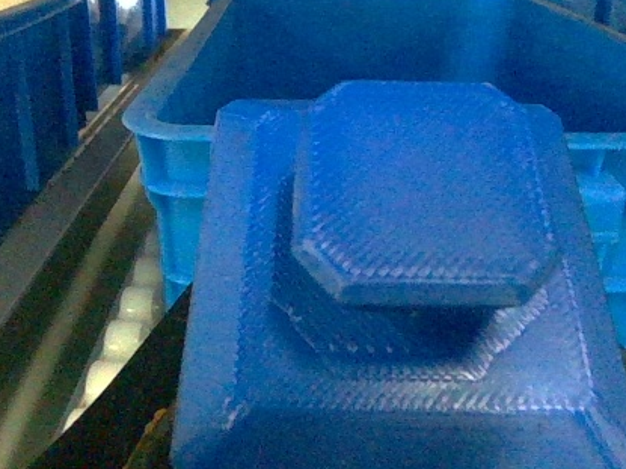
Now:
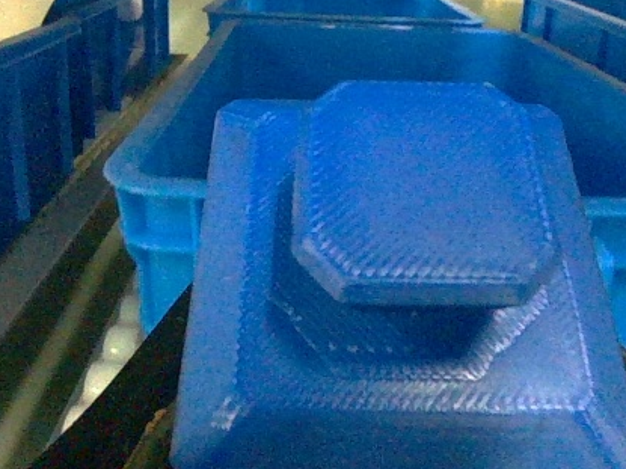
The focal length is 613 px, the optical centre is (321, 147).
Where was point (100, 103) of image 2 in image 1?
[101, 76]
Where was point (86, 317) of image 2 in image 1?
[100, 280]
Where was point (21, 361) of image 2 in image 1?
[40, 321]
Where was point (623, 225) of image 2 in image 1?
out of view
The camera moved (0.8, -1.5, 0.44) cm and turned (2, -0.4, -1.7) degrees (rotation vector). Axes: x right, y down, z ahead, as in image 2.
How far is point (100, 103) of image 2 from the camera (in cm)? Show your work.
Same point in image 1: (101, 76)
Lens distortion: small
Without the rotation = (101, 76) rotated by (-2, 0.4, 1.7) degrees = (108, 91)
Shift in y = 91 − 103 = -12 px
Pixels from centre = 91 − 147 = -56 px
Depth = (focal length × move down − pixels from centre × move ahead) / shift = (613 × (-1.5) − (-56) × 0.44) / (-12) = (-919.5 − (-24.64)) / (-12) = -894.86 / (-12) = 74.6 cm
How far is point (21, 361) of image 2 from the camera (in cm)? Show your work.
Same point in image 1: (40, 321)
Lens distortion: small
Without the rotation = (40, 321) rotated by (-2, 0.4, 1.7) degrees = (37, 335)
Shift in y = 335 − 361 = -26 px
Pixels from centre = 335 − 147 = 188 px
Depth = (focal length × move down − pixels from centre × move ahead) / shift = (613 × (-1.5) − 188 × 0.44) / (-26) = (-919.5 − 82.72) / (-26) = -1002.22 / (-26) = 38.5 cm
